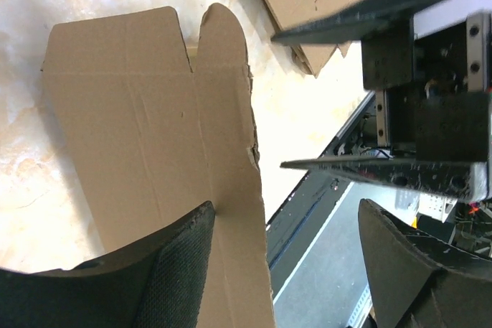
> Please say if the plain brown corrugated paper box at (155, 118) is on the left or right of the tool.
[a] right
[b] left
[b]
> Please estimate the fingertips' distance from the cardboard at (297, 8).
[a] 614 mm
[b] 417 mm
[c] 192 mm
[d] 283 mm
[d]
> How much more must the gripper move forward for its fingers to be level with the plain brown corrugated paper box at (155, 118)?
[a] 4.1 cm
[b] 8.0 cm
[a]
